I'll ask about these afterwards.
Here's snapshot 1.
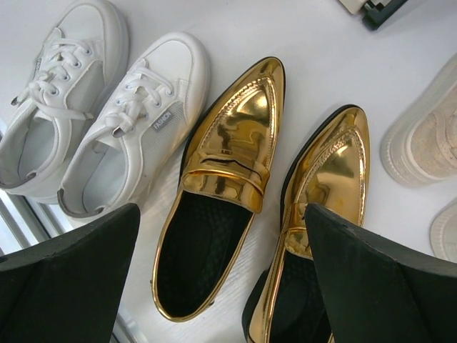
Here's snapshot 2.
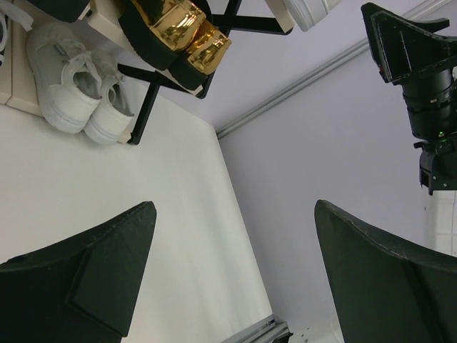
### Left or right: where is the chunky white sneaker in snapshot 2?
left

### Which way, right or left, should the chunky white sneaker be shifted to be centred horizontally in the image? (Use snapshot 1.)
right

